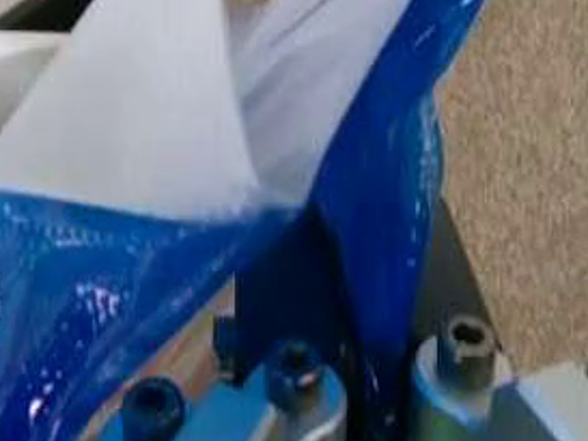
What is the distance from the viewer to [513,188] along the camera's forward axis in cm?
34.0

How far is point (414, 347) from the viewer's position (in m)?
0.104

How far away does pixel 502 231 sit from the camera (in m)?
0.334

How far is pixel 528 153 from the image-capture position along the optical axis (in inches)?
13.54

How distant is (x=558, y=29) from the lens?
363 millimetres

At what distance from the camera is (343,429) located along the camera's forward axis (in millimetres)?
94

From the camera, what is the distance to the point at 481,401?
9.4 centimetres

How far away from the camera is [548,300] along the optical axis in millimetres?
317

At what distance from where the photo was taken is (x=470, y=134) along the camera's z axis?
1.174ft
